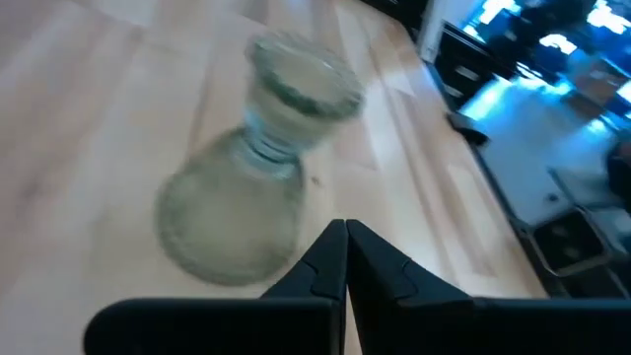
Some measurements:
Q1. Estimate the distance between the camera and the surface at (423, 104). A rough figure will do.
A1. 38 cm

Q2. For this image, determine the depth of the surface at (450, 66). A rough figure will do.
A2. 62 cm

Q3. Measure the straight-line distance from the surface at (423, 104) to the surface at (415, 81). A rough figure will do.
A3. 5 cm

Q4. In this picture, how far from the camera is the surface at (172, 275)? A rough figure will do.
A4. 14 cm

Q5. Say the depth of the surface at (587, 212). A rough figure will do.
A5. 25 cm

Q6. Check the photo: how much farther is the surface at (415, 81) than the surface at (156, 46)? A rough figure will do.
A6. 19 cm

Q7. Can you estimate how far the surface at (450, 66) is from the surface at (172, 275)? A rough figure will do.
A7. 63 cm

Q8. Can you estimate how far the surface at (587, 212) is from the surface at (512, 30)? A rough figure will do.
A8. 50 cm

